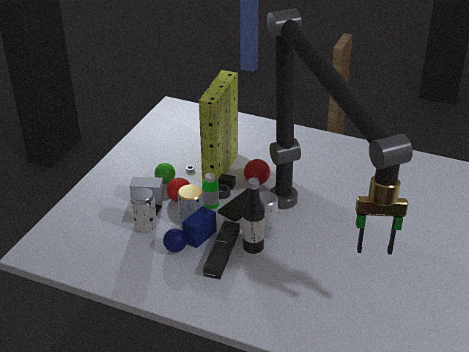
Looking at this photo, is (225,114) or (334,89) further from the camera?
(225,114)

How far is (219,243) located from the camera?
2032 millimetres

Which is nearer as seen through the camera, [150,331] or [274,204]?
[274,204]

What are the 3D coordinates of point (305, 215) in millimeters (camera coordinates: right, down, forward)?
(213, 119, 2180)

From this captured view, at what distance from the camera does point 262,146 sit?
2.48 meters

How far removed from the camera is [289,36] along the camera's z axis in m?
1.87

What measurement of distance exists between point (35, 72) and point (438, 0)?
2193mm

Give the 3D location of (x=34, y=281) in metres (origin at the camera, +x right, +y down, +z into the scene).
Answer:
(-0.865, 0.458, 3.170)

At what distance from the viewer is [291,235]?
2110 mm

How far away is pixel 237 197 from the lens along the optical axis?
2.24 metres

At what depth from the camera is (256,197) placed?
6.398 feet

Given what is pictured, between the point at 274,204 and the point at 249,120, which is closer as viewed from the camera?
the point at 274,204

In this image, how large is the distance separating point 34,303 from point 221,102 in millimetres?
1418

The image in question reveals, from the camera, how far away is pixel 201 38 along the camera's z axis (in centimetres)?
509.7

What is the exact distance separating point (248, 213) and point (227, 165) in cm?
40.9

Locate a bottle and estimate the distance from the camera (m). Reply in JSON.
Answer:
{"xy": [210, 191], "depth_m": 2.170}

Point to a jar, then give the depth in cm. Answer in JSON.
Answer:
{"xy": [143, 210], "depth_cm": 206.8}

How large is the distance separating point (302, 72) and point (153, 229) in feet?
9.09

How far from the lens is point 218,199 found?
2209 mm
